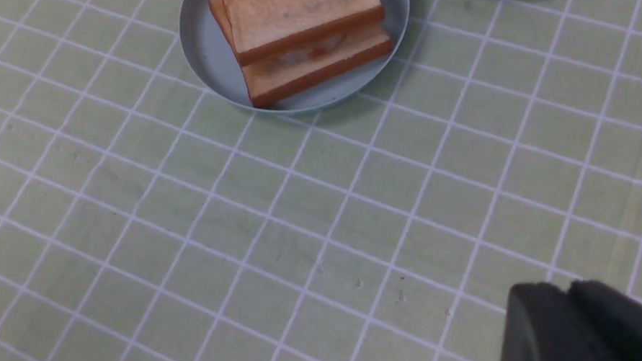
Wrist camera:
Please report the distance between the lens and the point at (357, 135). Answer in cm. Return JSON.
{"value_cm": 49.5}
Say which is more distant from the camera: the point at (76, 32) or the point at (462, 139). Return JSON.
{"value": "point at (76, 32)"}
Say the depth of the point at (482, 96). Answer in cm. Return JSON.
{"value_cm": 49.6}
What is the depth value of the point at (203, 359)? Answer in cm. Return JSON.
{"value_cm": 44.2}
